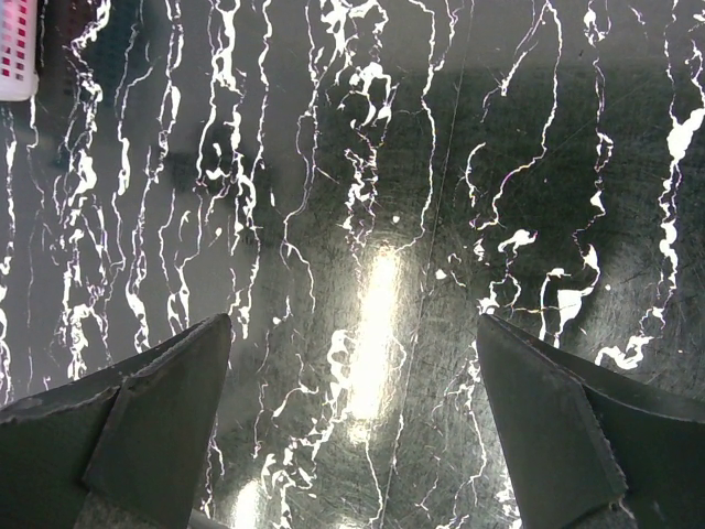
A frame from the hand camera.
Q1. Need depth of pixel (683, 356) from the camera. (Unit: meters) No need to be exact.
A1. 0.24 m.

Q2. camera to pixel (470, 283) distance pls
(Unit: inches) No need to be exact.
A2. 11 in.

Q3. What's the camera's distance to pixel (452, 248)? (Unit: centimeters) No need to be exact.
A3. 28 cm.

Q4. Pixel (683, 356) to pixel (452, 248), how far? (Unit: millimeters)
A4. 142 mm.

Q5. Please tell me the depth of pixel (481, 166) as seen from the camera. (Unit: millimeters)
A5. 274 mm.

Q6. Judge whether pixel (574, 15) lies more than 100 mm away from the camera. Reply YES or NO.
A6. YES.

